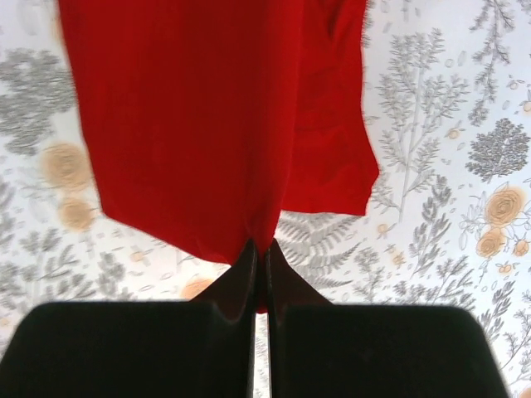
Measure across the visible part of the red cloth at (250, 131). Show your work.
Physical size ≈ 23.4 cm
Opposite edges: (83, 131), (364, 131)
Apparent size = 364 - 83 = 281 px
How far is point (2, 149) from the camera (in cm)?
26.1
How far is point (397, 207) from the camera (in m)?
0.313
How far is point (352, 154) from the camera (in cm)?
28.5
